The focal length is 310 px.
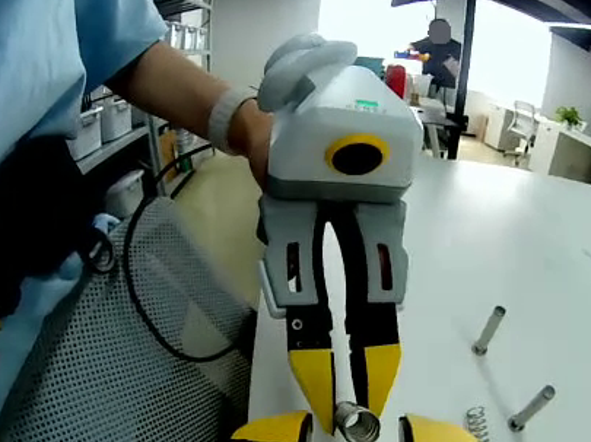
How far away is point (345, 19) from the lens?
11.760 ft

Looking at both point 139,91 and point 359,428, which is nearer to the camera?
point 359,428

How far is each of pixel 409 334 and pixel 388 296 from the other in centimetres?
15.7

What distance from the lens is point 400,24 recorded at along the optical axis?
3.40 meters

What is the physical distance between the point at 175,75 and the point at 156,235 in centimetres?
15.2

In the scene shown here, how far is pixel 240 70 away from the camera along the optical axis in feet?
13.56

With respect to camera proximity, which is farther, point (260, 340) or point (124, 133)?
point (124, 133)

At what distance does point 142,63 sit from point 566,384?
54.7 cm

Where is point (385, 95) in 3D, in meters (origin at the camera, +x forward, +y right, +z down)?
(0.128, 0.038, -0.058)

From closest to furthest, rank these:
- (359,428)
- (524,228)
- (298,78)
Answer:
(359,428), (298,78), (524,228)

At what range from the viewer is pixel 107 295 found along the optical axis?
19.0 centimetres

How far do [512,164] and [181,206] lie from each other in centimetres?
383.4

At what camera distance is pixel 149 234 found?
243 millimetres

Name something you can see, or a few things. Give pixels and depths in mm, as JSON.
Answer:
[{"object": "held spring", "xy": [356, 423], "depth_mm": 115}]

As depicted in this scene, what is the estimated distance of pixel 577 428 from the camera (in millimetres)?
143

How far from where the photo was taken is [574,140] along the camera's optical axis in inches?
93.30

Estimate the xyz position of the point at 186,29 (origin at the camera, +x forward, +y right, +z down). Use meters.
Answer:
(2.695, -1.227, -2.044)

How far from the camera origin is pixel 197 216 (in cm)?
220.2
